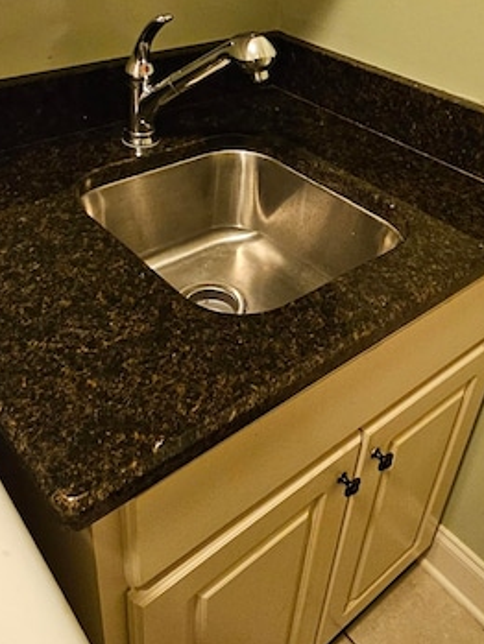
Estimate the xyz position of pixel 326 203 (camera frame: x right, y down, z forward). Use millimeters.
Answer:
(140, -203, 1056)

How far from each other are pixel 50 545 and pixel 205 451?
0.82 ft

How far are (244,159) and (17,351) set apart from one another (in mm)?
600

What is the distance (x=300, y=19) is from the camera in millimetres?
1203

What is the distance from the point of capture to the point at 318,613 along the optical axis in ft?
3.98

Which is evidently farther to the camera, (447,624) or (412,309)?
(447,624)

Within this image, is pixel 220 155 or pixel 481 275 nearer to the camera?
pixel 481 275

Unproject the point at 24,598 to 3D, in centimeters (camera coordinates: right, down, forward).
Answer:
(-15, 18, 49)

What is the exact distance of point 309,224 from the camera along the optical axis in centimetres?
110

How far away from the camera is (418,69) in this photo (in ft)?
3.46

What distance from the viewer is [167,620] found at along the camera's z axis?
85 cm

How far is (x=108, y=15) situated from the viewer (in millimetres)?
1026

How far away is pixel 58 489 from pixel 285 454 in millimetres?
320

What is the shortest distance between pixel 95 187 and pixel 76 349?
1.29 ft

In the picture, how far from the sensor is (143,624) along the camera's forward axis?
81cm

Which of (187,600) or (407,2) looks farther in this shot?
(407,2)

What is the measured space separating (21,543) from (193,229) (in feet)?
2.42

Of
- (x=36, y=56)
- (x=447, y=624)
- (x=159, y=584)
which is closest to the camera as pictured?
(x=159, y=584)

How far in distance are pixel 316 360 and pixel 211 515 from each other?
220mm

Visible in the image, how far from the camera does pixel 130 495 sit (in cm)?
61

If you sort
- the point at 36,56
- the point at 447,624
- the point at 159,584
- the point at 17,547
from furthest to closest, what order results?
the point at 447,624 → the point at 36,56 → the point at 159,584 → the point at 17,547

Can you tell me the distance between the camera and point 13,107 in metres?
1.00

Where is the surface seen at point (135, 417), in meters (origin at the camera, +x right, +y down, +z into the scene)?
(-0.10, 0.08, 0.65)
